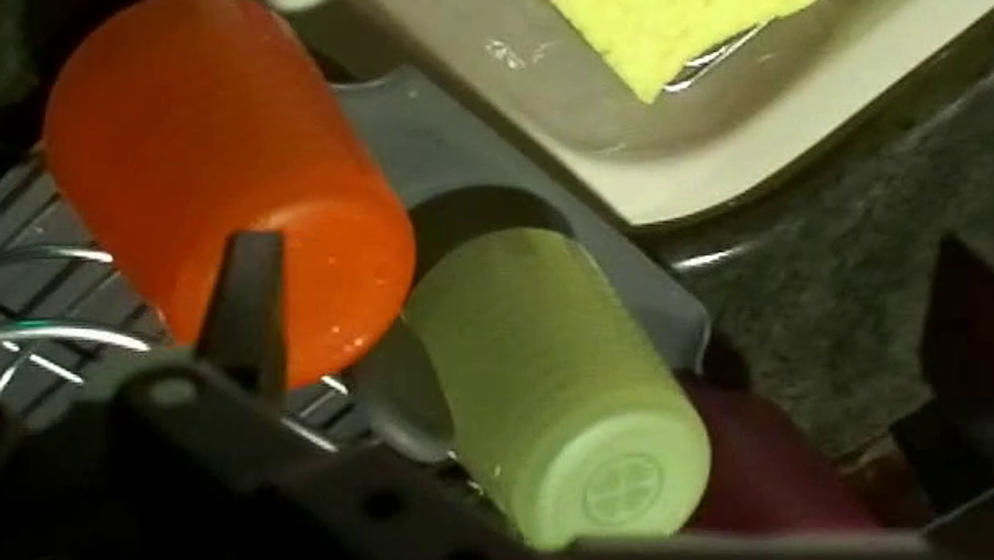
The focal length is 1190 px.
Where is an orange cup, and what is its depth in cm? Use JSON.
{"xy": [205, 147], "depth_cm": 26.2}
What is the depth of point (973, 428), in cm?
14.7
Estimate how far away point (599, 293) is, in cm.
35.5
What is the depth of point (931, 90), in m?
0.439
